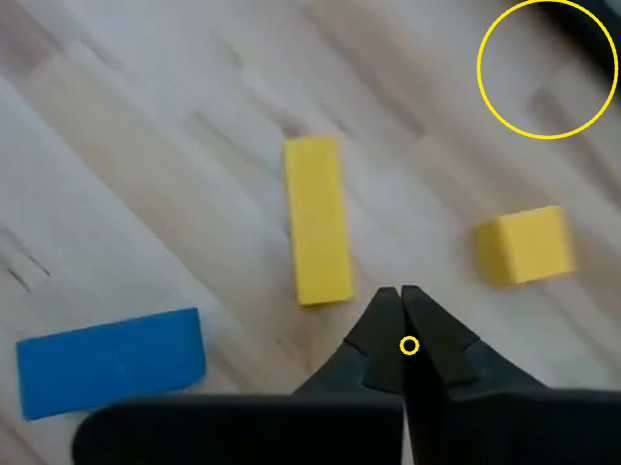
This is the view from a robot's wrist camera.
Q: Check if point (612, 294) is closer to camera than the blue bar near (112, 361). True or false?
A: False
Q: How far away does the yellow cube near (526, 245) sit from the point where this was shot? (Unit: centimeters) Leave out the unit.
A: 17.5
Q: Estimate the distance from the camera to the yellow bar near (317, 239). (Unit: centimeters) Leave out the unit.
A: 19.2
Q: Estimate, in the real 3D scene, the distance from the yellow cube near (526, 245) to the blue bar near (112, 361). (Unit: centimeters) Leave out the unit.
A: 17.3
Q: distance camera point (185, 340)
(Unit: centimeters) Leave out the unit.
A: 17.0
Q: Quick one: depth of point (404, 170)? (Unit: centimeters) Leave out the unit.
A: 21.0
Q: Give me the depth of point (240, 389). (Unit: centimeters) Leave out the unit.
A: 19.5
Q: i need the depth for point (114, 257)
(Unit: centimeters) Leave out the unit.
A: 20.3
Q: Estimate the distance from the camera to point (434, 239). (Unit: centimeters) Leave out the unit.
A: 20.5
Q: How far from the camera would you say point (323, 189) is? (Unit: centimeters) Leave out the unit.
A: 19.4
